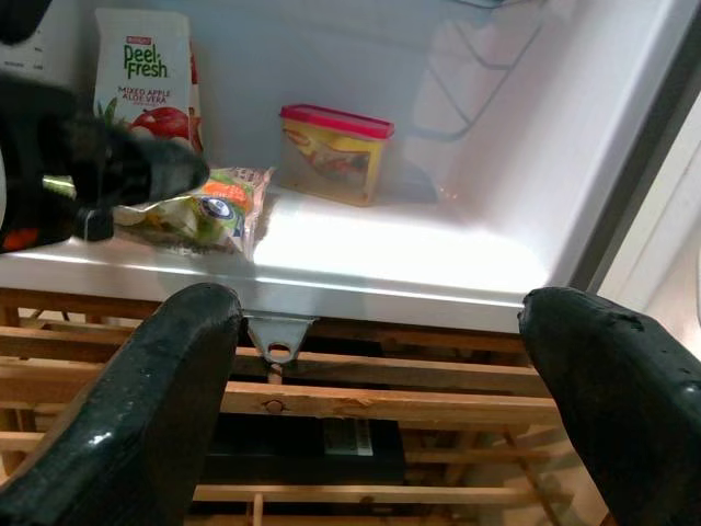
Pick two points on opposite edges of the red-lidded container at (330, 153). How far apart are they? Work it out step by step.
True span ≈ 8.7 cm
Endpoints: (282, 142), (379, 165)
Apparent span = √((379 − 282)² + (165 − 142)²) = 100 px
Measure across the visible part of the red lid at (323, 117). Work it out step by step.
True span ≈ 9.7 cm
Endpoints: (281, 108), (392, 132)
Apparent span = √((392 − 281)² + (132 − 108)²) = 114 px
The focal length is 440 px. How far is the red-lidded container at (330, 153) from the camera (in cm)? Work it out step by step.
Distance = focal length × true span ÷ apparent span = 440 × 8.7 ÷ 100 = 38.3 cm
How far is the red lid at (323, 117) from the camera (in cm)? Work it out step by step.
Distance = focal length × true span ÷ apparent span = 440 × 9.7 ÷ 114 = 37.4 cm
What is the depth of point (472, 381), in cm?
26.0
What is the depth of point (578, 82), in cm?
26.9
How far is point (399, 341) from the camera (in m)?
0.300
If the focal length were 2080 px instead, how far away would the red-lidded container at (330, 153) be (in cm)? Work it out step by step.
Distance = focal length × true span ÷ apparent span = 2080 × 8.7 ÷ 100 = 181.0 cm
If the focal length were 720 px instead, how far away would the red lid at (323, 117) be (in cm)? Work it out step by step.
Distance = focal length × true span ÷ apparent span = 720 × 9.7 ÷ 114 = 61.3 cm
